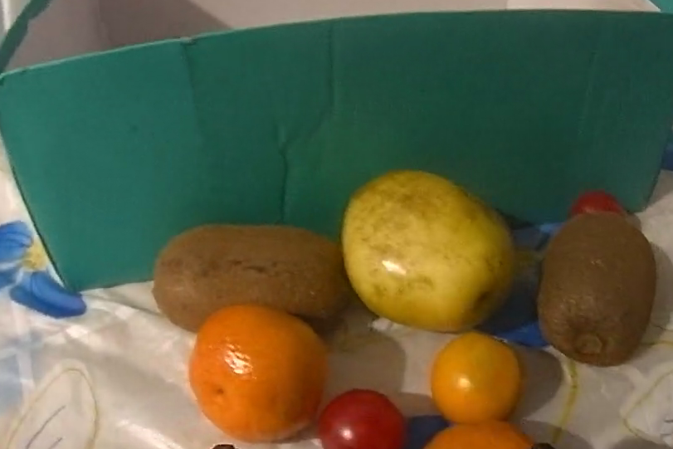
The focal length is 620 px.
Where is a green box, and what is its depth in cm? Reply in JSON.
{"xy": [234, 65], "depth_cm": 19.1}
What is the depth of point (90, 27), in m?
0.314
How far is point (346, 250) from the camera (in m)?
0.222
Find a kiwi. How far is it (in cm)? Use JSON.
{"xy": [597, 268], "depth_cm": 21.5}
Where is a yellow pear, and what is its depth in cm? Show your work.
Location: (427, 256)
Edges: (342, 232), (513, 270)
Size in pixels = sqrt((513 - 342)**2 + (270 - 232)**2) = 175 px
Physical size ~ 6.2 cm
Distance = focal length * physical size / size in pixels = 620 * 6.2 / 175 = 22.0 cm
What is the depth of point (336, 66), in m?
0.200
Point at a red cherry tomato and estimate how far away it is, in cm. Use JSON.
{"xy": [363, 429], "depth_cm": 18.9}
